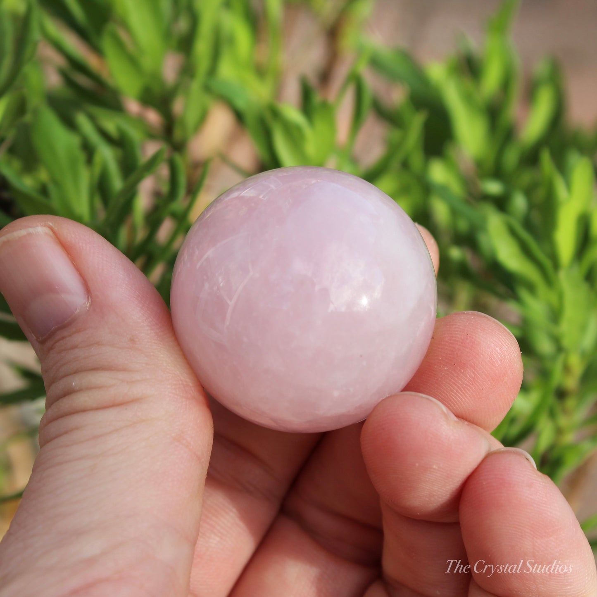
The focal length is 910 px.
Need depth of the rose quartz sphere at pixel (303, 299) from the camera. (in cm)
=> 14.2
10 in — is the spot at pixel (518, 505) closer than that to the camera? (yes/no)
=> Yes
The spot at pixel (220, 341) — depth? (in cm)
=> 14.5
